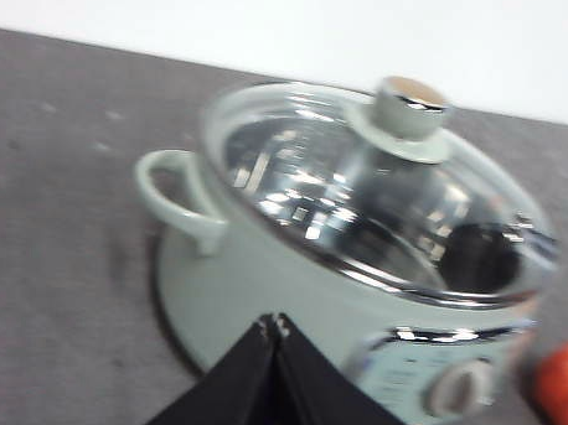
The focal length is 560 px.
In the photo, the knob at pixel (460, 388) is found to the right of the gripper.
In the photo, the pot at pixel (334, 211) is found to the right of the gripper.
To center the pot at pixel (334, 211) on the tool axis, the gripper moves 5 cm right and 9 cm down.
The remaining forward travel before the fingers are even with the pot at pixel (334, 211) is 33 cm.
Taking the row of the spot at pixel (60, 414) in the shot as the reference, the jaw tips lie above it.
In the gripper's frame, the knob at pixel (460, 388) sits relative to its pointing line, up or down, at 11 cm down.
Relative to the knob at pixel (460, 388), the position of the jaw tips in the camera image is higher.
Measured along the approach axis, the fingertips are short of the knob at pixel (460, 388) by 13 cm.
